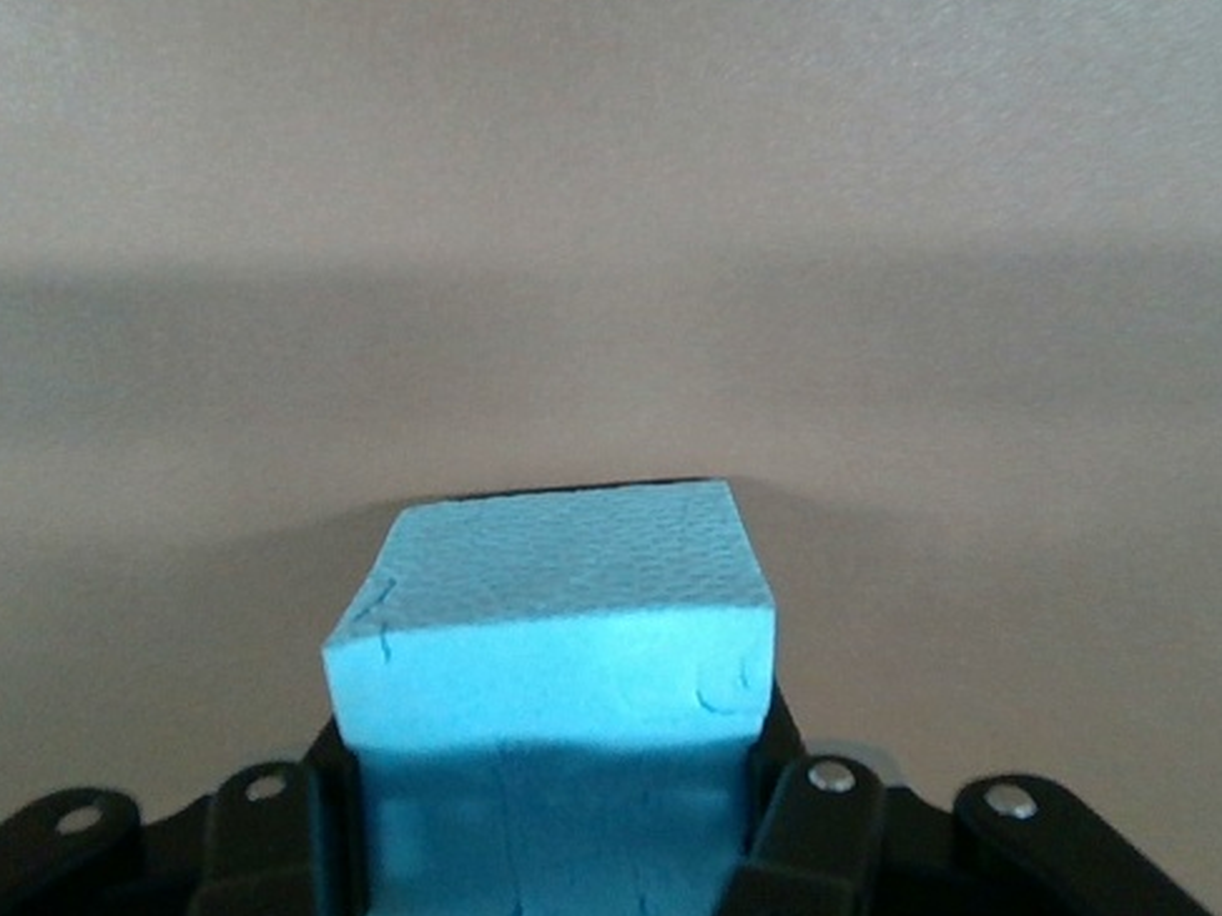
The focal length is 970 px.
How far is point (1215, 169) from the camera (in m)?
0.17
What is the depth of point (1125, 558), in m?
0.19
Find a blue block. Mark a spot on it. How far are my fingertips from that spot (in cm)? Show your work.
Where the fingertips would meet: at (571, 681), depth ≈ 16.4 cm
Blue block: at (548, 661), depth ≈ 12.3 cm
Forward = object depth − fingertip depth = 12.3 − 16.4 = -4.1 cm
Right of the fingertips ≈ 0.0 cm
Down from the fingertips ≈ -1.7 cm
Total distance = √(forward² + right² + down²) = √((-4.1)² + 0.0² + (-1.7)²) = 4.4 cm
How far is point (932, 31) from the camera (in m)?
0.17
